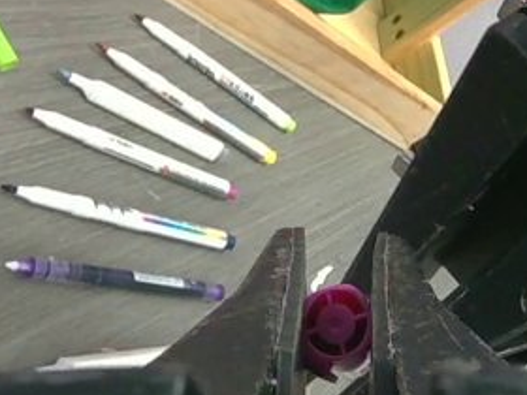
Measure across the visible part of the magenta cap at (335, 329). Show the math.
Physical size ≈ 1.6 cm
Edges: (335, 284), (335, 377)
Apparent size = 377 - 284 = 93 px
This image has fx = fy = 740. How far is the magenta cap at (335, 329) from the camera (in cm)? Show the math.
Distance = focal length · physical size / apparent size = 740 · 1.6 / 93 = 12.7 cm
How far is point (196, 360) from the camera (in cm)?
8.3
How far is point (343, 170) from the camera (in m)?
0.564
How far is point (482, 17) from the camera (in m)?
0.742
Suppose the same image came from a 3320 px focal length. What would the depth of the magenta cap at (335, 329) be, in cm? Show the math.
Distance = focal length · physical size / apparent size = 3320 · 1.6 / 93 = 57.1 cm
